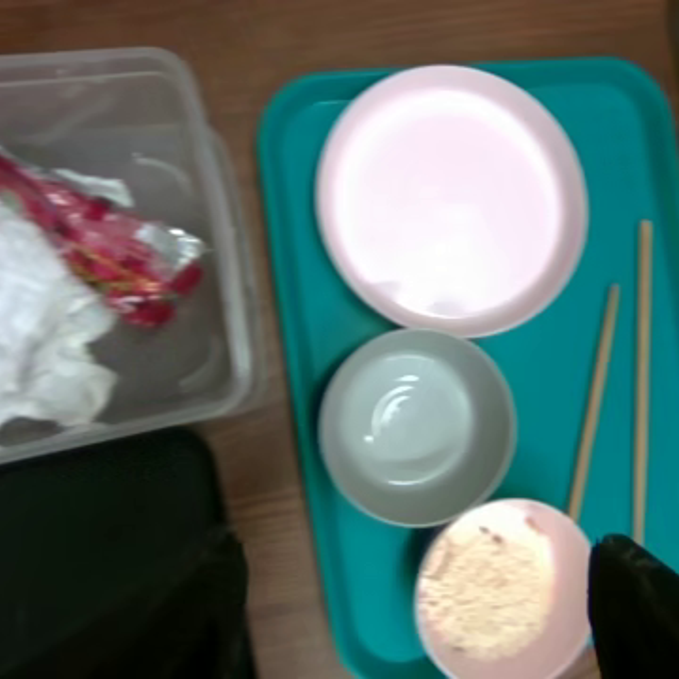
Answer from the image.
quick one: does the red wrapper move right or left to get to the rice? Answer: right
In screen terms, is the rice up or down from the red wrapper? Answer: down
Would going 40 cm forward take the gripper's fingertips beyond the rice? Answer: yes
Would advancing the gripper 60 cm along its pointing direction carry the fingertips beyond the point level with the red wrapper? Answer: yes
